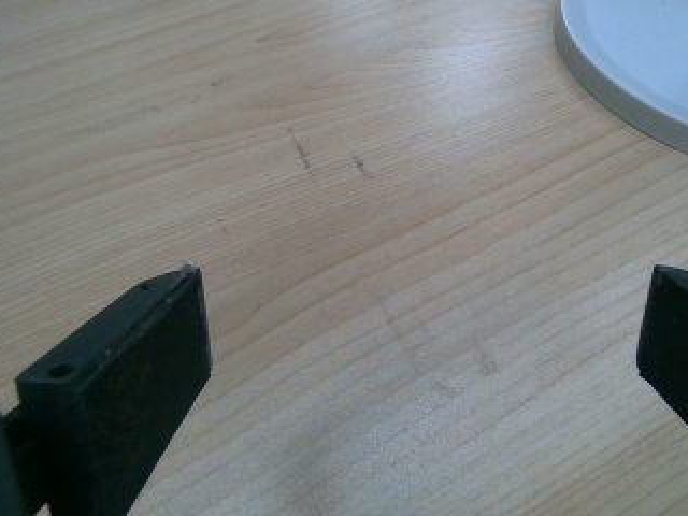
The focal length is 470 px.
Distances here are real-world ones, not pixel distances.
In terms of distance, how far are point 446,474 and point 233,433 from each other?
2.57 inches

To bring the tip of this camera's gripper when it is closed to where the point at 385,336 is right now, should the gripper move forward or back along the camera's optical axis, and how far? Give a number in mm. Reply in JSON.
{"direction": "forward", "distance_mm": 45}

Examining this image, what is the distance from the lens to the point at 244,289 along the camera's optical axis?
174mm

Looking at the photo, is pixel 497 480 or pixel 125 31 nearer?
pixel 497 480

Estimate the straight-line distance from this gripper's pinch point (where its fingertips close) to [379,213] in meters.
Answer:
0.079

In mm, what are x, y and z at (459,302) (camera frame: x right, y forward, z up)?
(40, 160, -15)

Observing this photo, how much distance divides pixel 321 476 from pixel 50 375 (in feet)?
0.305

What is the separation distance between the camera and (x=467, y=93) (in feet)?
0.724

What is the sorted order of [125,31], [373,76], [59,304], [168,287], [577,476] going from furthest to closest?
1. [125,31]
2. [373,76]
3. [59,304]
4. [577,476]
5. [168,287]

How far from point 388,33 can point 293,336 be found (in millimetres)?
184

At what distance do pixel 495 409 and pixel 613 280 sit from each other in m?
0.065

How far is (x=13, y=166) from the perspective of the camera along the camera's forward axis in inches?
8.96

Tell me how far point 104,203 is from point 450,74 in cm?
17.3

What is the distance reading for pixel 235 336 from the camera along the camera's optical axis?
6.45 inches

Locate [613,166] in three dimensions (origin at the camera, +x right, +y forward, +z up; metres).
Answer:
(0.112, 0.186, 0.038)

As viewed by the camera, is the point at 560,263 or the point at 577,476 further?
the point at 560,263

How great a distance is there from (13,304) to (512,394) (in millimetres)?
184

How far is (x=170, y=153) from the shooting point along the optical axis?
220 mm

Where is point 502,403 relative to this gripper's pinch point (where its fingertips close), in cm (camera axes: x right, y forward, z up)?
(3.1, 2.8, -3.8)

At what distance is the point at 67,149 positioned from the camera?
0.231m

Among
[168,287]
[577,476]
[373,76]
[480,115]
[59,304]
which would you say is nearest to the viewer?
[168,287]

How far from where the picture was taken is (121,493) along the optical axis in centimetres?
6.8

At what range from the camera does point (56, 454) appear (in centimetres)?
6.2

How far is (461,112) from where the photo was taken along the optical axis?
8.41 inches

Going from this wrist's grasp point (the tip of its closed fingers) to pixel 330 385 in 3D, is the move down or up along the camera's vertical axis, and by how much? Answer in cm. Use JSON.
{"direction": "down", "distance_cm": 3.5}

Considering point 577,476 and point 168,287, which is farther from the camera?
point 577,476

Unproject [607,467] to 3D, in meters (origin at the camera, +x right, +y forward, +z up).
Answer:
(0.074, 0.126, -0.059)
